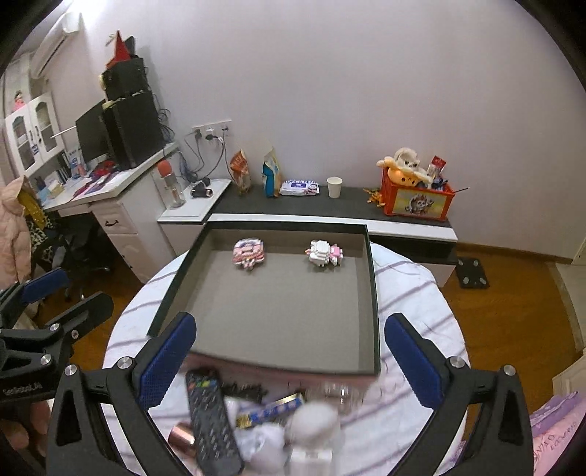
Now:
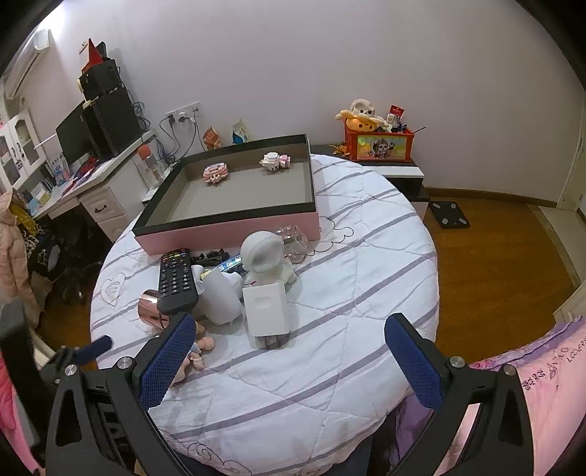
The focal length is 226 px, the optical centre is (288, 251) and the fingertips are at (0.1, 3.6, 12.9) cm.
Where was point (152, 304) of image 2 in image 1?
[187, 442]
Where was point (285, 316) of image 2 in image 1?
out of view
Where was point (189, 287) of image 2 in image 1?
[232, 451]
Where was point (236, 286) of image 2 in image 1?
[280, 447]
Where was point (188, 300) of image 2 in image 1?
[234, 469]
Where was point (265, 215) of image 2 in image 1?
[317, 373]
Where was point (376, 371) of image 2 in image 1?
out of view
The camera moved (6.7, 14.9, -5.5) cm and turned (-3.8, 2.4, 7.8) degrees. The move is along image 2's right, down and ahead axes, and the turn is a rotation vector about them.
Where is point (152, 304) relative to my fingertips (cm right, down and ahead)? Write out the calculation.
Match in image 1: (187, 442)
Lens distortion: too large to triangulate
Depth by eye ~ 21.6 cm
Right of the camera ~ -15.2 cm
Down from the camera ~ 6.0 cm
Offset = (right, down, depth) - fingertips = (-15.2, 6.0, 21.6) - (0.1, 3.6, 12.9) = (-15.3, 2.4, 8.7) cm
Would closing now pinch that exact spot? no
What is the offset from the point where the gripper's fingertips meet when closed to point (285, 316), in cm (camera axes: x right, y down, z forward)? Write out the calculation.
Match in image 1: out of view, so can't triangulate
Depth by eye ~ 20.7 cm
Right of the camera = (x - centre x) * depth / focal length = (285 - 288) * 20.7 / 226 = -0.3 cm
Down from the camera = (y - centre y) * depth / focal length = (316 - 251) * 20.7 / 226 = 6.0 cm
Offset = (right, down, depth) - fingertips = (-0.3, 6.0, 20.7) - (0.1, 3.6, 12.9) = (-0.4, 2.4, 7.8) cm
Would closing now pinch that exact spot? no
